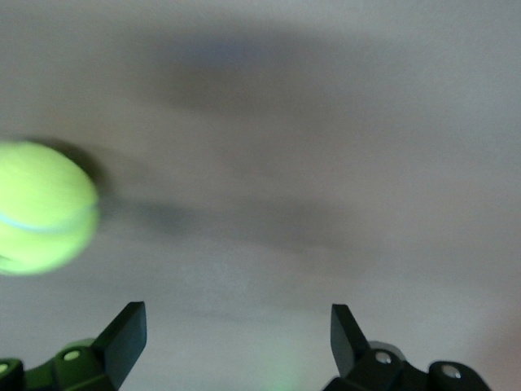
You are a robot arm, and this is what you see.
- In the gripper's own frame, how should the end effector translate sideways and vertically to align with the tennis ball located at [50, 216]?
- 4.0 inches to the left / 1.9 inches up
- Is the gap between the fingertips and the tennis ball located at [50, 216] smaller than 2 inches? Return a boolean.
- false
